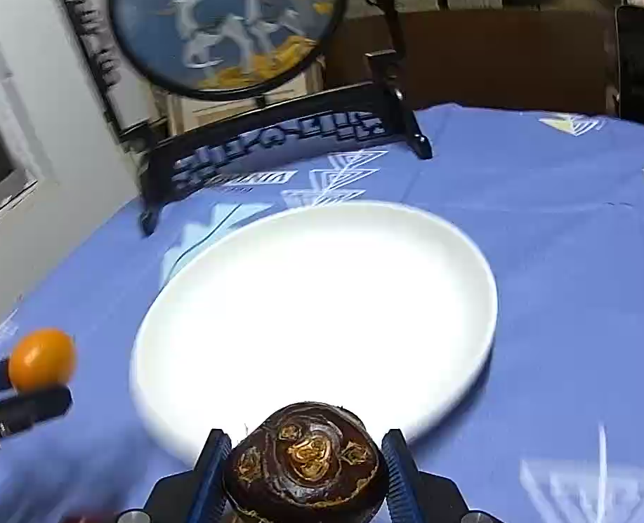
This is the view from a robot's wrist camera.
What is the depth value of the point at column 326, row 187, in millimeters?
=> Looks like 516 mm.
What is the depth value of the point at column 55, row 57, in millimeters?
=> Looks like 1152 mm.
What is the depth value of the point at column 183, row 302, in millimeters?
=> Looks like 343 mm.
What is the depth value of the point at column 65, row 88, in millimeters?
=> Looks like 1213 mm.
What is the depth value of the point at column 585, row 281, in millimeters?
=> Looks like 289 mm.
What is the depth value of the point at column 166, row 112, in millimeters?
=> Looks like 1546 mm.
